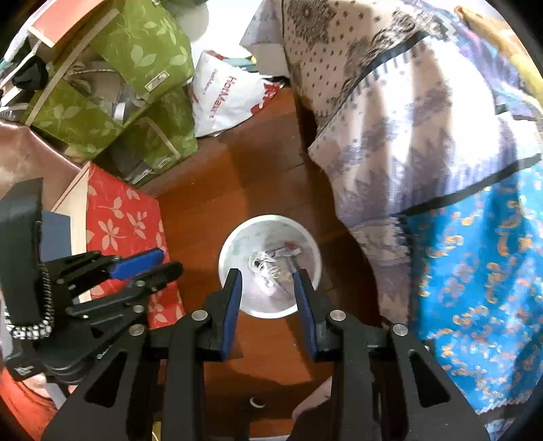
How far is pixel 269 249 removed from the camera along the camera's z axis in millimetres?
526

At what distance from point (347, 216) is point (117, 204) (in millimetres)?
556

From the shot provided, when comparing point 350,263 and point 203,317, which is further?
point 350,263

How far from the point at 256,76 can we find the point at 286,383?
947mm

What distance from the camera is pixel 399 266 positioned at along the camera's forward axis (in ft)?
0.52

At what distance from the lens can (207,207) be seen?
64.4 cm

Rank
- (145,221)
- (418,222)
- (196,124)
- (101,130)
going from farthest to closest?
(196,124) > (145,221) > (101,130) > (418,222)

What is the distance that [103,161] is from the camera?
0.56m

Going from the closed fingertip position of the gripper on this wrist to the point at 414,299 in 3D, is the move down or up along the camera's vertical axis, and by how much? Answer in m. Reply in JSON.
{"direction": "down", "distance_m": 0.026}

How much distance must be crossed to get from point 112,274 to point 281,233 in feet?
1.13

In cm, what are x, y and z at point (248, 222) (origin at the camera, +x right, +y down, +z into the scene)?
(-3.0, -0.5, 38.7)

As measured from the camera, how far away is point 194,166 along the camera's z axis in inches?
27.63

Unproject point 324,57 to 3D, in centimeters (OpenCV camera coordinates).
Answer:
(6.7, -18.6, 17.1)

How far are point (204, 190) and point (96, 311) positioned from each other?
60.6cm

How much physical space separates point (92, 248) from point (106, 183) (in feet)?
0.68

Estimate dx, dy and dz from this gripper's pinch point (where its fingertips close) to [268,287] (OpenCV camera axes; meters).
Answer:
(0.008, 0.123, 0.387)

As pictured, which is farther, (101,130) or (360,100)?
(101,130)

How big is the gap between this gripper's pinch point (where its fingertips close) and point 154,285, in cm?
8.4

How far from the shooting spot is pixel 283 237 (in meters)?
0.47

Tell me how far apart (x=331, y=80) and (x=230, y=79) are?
20.62 inches

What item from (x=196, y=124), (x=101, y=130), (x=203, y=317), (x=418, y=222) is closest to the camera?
(x=203, y=317)

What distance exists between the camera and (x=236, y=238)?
397mm

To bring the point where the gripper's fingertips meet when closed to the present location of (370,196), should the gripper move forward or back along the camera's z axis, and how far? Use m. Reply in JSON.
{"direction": "forward", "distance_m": 0.038}

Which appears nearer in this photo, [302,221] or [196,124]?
[302,221]

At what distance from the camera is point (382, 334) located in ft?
0.22

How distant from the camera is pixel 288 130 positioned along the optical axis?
25.68 inches

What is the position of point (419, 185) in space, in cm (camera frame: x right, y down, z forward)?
(11.2, -2.9, 12.0)
